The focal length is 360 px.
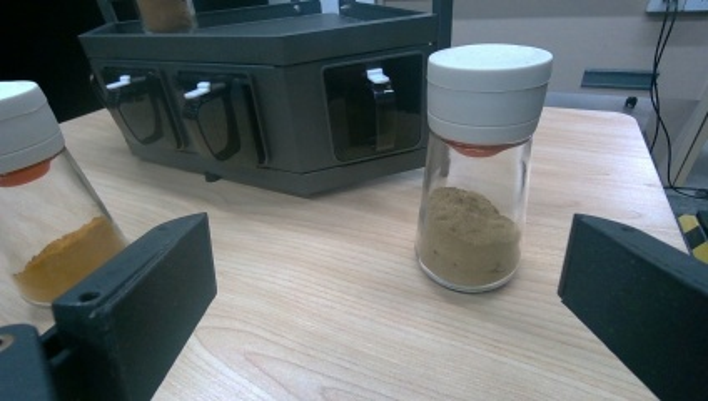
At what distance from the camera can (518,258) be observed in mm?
257

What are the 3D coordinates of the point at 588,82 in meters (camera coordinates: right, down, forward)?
(0.960, -0.485, 1.477)

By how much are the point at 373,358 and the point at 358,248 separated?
108 mm

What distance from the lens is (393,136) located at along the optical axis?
0.35 metres

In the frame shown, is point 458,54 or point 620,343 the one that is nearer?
point 620,343

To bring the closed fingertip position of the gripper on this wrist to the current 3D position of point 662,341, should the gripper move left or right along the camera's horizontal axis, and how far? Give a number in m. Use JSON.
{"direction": "right", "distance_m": 0.051}

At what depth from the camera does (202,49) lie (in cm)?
35.0

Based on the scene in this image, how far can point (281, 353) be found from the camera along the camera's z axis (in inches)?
9.07

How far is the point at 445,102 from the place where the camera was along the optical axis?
20.8 centimetres

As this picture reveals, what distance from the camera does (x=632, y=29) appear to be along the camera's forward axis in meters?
1.32

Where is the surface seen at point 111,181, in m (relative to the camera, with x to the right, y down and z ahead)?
(-0.314, -0.026, 0.467)

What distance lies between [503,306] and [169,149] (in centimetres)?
42.9

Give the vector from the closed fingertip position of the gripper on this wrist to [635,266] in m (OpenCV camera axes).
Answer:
(0.049, 0.007, -0.038)

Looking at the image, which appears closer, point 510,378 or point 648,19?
point 510,378

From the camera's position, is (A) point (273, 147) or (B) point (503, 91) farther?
(A) point (273, 147)

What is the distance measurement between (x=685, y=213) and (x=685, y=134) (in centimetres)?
30.5

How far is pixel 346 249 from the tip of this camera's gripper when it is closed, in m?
0.20

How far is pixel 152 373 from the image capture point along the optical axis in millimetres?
68

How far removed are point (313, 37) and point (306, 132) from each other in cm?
8.6

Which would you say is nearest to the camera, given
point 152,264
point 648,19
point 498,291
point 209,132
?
point 152,264

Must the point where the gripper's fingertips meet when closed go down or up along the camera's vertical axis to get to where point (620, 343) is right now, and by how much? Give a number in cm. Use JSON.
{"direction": "down", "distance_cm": 2.5}

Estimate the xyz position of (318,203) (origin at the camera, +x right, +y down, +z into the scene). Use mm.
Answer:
(-37, 2, 383)

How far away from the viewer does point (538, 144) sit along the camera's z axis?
18.28 inches

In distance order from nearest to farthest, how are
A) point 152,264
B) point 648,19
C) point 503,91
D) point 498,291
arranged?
point 152,264 < point 503,91 < point 498,291 < point 648,19

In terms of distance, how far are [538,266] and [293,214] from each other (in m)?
0.23

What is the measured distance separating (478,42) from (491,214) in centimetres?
159.3

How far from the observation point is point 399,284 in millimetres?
274
